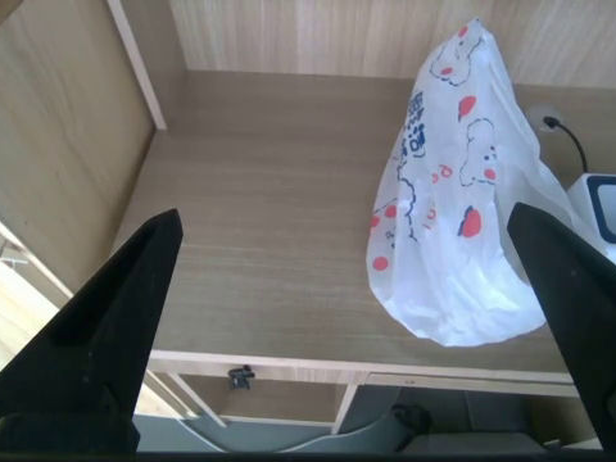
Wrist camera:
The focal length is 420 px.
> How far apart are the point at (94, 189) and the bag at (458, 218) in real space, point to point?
Around 0.403 meters, point to point.
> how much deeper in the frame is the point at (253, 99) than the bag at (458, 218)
0.273 meters, approximately.
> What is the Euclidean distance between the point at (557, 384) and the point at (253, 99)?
Around 0.553 meters, point to point.
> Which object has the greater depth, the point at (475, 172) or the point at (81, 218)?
The farther one is the point at (81, 218).
